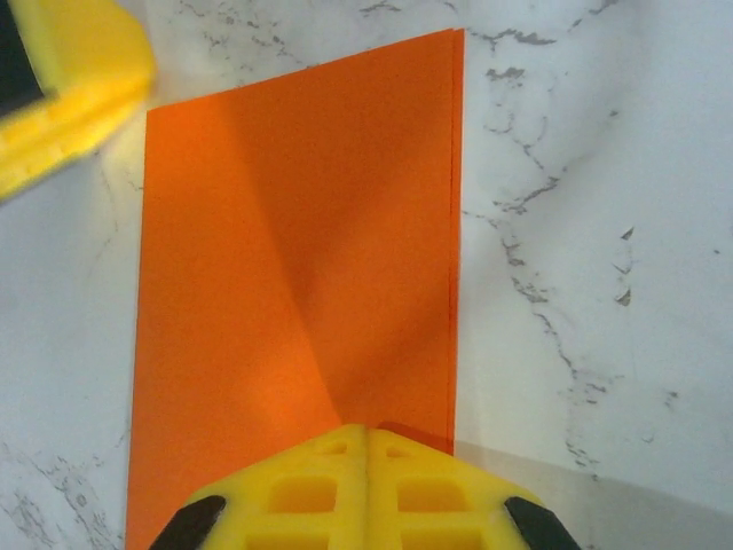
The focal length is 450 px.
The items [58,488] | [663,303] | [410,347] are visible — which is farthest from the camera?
[58,488]

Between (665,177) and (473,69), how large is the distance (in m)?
0.04

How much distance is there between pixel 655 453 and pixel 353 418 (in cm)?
5.5

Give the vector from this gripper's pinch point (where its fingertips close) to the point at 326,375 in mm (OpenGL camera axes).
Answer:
(-9, 15, -7)

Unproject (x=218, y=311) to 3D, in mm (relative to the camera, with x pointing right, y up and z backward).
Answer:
(-39, -8, -118)

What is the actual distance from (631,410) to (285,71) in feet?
0.34

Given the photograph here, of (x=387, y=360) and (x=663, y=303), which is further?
(x=387, y=360)

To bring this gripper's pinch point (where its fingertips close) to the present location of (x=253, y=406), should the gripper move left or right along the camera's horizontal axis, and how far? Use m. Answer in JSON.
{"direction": "left", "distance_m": 0.028}

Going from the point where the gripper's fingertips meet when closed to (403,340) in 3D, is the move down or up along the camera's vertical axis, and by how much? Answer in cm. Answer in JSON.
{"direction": "up", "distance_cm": 2.4}

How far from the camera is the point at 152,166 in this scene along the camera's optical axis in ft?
0.43

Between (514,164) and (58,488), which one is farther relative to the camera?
(58,488)

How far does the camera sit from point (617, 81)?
0.07 m

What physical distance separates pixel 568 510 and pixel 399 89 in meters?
0.09

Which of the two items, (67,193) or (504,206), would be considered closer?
(504,206)

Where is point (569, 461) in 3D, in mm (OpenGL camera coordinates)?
(35, -31, -76)

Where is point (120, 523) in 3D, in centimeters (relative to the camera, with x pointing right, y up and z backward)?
(-7.6, -7.6, -13.9)

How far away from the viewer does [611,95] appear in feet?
0.24

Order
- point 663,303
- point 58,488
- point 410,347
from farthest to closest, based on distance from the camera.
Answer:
1. point 58,488
2. point 410,347
3. point 663,303

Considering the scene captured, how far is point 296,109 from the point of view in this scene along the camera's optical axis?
4.17 inches

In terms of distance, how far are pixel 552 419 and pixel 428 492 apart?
0.082 ft

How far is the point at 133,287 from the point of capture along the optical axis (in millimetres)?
138

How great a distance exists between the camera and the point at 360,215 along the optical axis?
9.6 centimetres

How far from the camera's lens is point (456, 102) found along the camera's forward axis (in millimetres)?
87

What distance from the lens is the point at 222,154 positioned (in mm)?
117

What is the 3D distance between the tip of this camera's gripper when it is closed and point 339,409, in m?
0.01

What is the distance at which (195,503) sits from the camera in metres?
0.06

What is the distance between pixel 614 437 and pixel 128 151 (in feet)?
0.49
